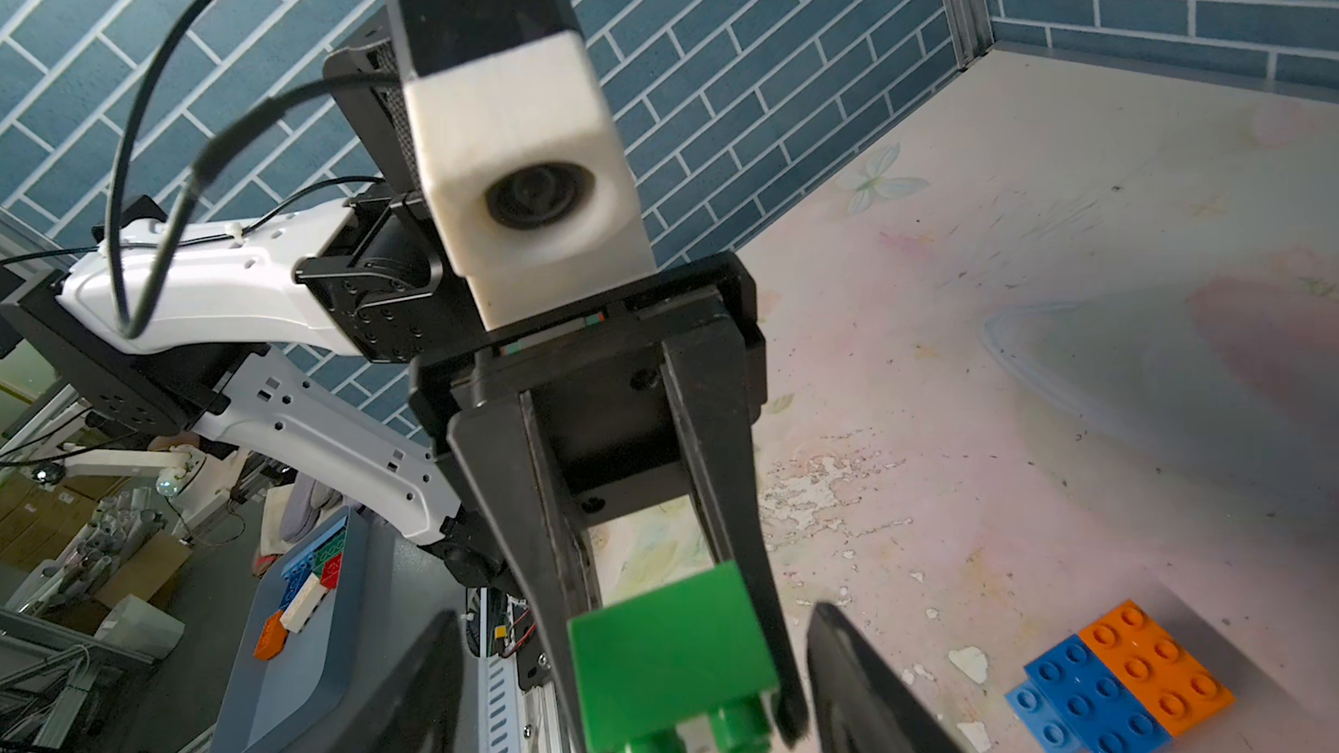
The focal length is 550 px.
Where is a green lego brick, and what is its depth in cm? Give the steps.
Pixel: (673, 661)
Edge pixels: (583, 722), (768, 654)
Size in the image = √((768 − 583)² + (722 − 654)²) = 197 px
Physical size ≈ 2.9 cm
Distance = focal length × physical size ÷ size in the image = 550 × 2.9 ÷ 197 = 8.1 cm
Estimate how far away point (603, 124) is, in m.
0.09
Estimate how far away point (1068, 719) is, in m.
0.28
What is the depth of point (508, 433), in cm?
12.9
